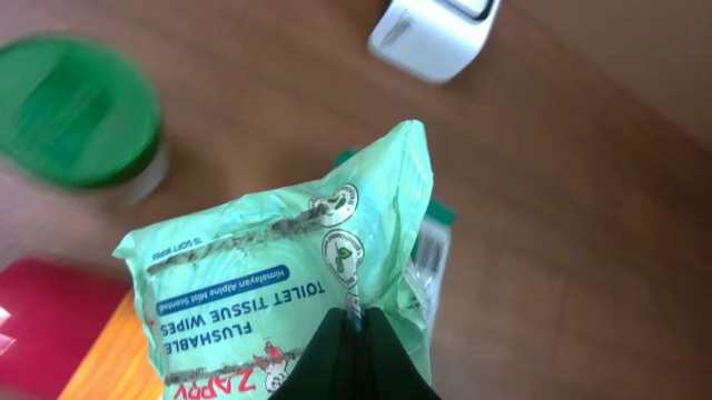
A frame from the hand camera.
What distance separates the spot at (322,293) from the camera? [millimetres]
110 mm.

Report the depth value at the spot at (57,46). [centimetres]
15.4 cm.

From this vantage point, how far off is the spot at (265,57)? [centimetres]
28.5 cm.

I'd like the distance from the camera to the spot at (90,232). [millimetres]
218 mm.

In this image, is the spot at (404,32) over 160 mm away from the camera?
Yes.

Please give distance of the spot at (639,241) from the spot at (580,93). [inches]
8.2 in.

